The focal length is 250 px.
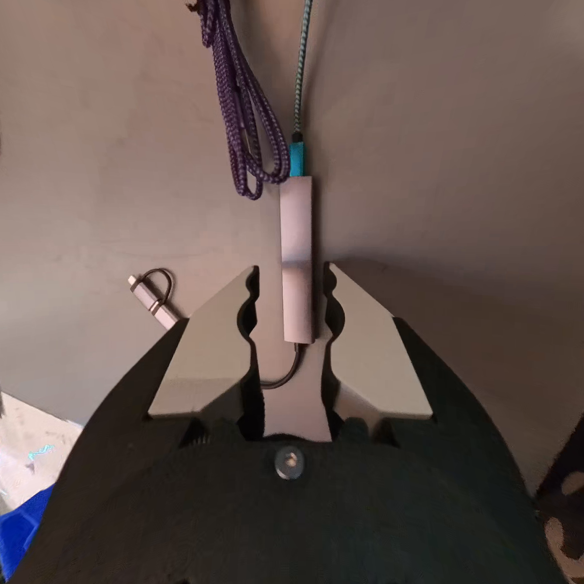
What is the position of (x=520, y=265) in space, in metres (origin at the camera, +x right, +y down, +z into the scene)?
(0.115, -0.013, 0.123)

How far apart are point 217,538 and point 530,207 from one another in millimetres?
168

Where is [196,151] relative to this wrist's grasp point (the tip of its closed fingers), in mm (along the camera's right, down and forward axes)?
(-65, -80, 15)

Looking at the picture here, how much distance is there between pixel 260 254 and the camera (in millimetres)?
169

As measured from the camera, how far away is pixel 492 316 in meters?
0.132

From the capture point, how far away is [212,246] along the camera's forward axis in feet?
0.590

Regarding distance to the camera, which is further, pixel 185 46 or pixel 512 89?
pixel 185 46

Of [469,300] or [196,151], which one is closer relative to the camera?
[469,300]

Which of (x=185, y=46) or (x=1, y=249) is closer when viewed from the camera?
(x=185, y=46)

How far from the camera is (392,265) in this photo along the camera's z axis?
14.3cm

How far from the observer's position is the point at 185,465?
1.92 inches

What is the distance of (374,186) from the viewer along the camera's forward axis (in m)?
0.137

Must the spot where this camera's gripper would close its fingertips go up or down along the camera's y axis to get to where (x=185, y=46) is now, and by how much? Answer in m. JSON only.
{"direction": "up", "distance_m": 0.137}

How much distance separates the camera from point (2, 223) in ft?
0.832

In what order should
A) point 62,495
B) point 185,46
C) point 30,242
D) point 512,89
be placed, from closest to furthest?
point 62,495 < point 512,89 < point 185,46 < point 30,242

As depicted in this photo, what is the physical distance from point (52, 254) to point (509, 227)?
36.2 centimetres

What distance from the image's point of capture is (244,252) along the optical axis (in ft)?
0.566

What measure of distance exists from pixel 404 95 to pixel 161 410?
0.168m

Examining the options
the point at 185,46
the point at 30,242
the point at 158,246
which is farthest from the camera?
the point at 30,242

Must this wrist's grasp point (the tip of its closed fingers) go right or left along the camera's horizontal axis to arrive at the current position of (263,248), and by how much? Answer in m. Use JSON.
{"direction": "left", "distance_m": 0.020}

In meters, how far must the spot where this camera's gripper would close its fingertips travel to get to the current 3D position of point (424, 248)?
0.076

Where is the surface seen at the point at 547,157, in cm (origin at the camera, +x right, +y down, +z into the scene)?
(11.6, -6.1, 11.1)

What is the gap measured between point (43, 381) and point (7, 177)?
9.10 inches

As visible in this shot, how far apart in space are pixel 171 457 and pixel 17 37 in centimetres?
33.2

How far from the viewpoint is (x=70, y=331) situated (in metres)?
0.260

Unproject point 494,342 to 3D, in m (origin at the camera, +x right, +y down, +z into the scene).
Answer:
(0.112, 0.028, 0.135)

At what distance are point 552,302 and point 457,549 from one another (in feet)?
0.453
